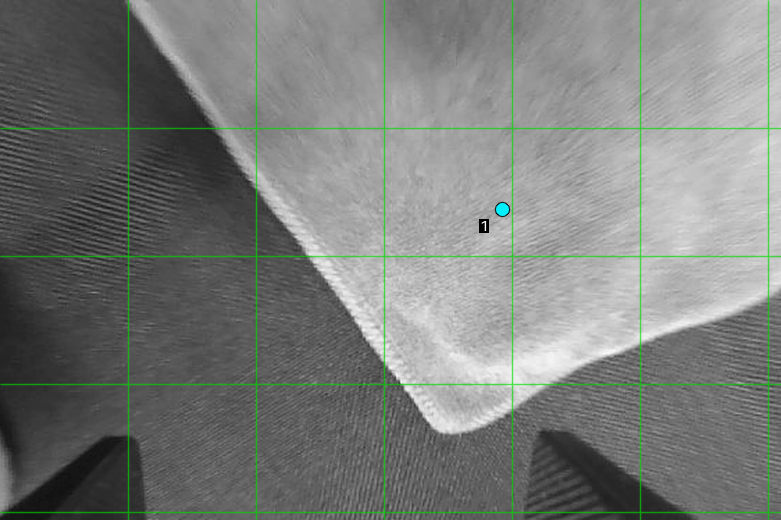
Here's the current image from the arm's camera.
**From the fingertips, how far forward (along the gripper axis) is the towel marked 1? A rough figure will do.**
Approximately 100 millimeters.

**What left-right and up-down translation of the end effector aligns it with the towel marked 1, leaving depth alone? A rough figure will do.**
Shift 52 millimeters right and 26 millimeters up.

